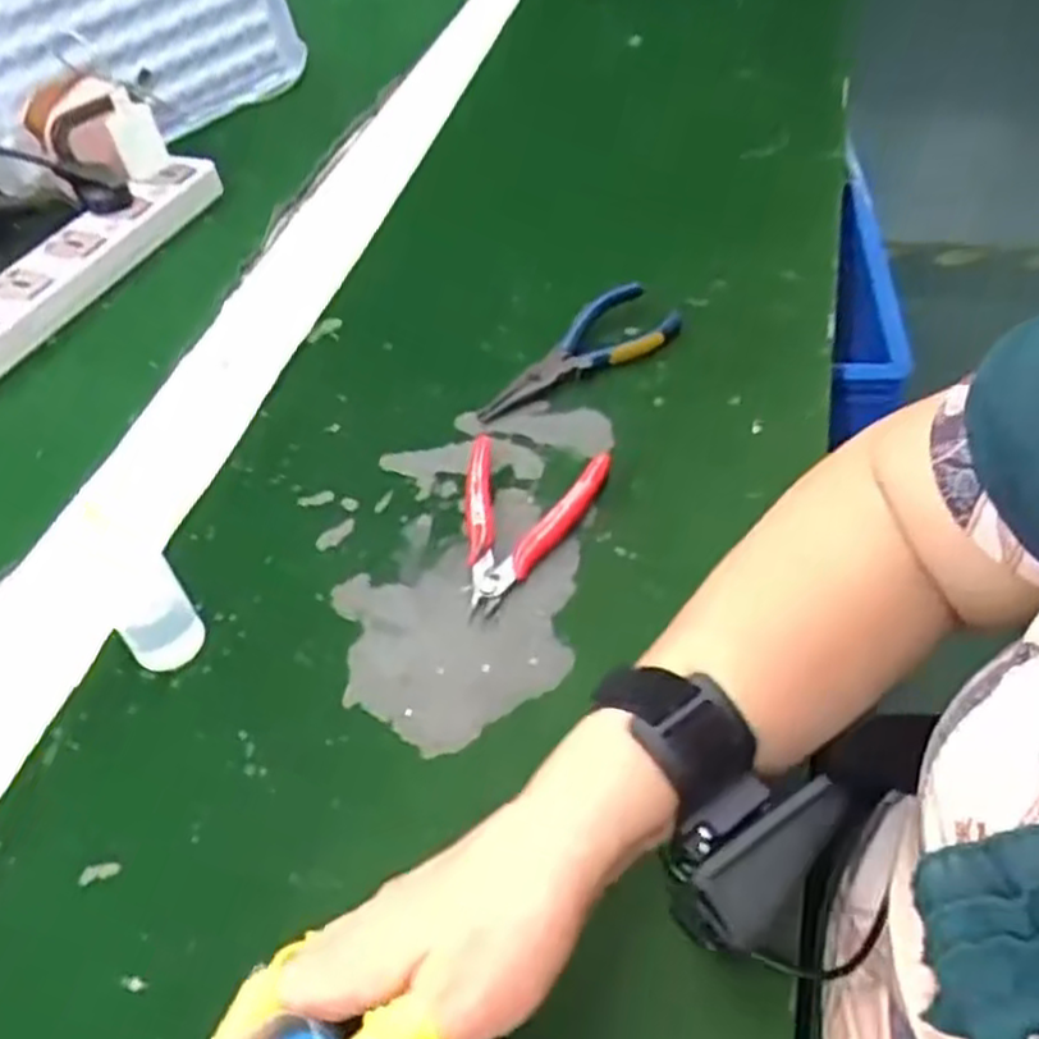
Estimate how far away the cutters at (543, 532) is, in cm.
50.8
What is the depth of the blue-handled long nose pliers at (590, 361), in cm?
60.5
